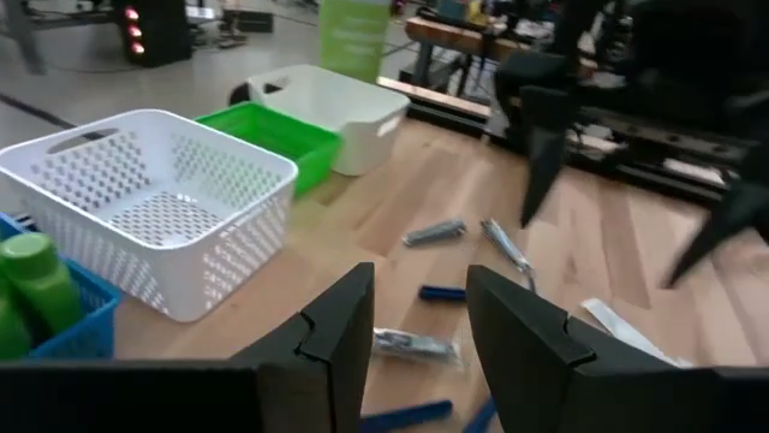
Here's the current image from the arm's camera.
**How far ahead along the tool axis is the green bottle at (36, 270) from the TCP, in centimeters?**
~8.9 centimeters

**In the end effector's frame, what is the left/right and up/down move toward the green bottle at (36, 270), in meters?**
left: 0.200 meters and down: 0.041 meters

